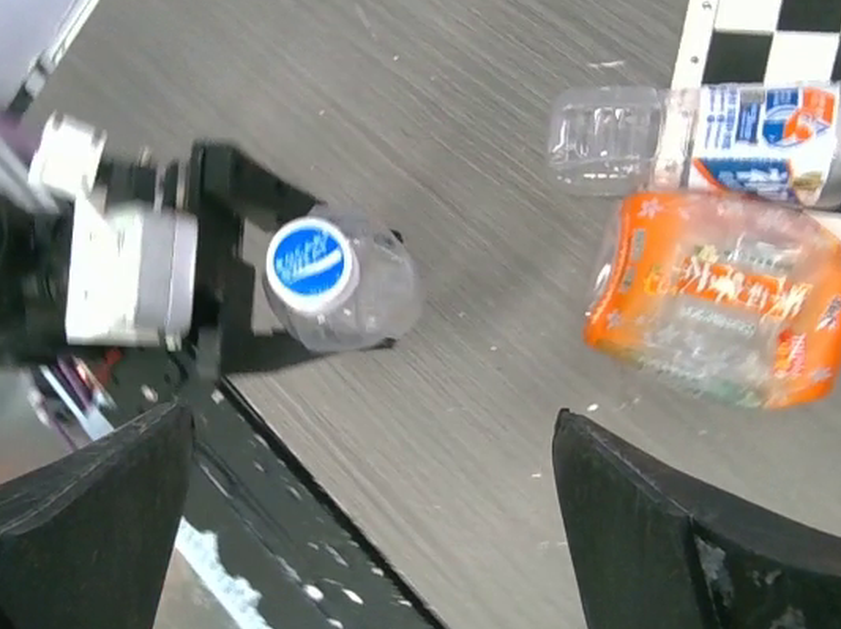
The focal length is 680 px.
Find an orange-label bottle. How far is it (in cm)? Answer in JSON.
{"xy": [729, 295], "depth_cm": 39.7}
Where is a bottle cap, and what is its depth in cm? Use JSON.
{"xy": [311, 253], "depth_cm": 23.1}
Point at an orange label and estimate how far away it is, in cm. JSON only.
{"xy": [669, 267], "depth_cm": 39.8}
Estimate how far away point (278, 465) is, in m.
0.55
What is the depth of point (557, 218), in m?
0.48
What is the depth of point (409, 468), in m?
0.52
